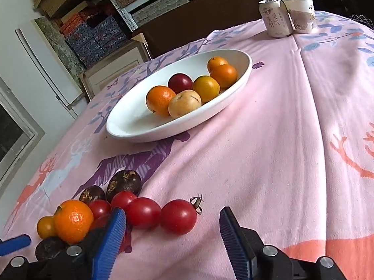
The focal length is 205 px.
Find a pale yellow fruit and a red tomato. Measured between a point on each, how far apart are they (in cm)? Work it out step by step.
Pale yellow fruit: pixel (184, 103), depth ≈ 24.3 cm
Red tomato: pixel (178, 217), depth ≈ 15.2 cm
Offset across the image ≈ 11.3 cm
Depth offset = 24.3 - 15.2 = 9.1 cm
Total distance = √(offset across the image² + depth offset²) = √(11.3² + 9.1²) = 14.5 cm
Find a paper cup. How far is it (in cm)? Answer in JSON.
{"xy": [301, 14], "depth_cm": 28.2}
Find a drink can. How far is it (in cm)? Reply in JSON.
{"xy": [275, 18], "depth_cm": 32.5}
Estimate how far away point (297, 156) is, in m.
0.153
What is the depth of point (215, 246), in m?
0.138
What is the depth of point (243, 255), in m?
0.074
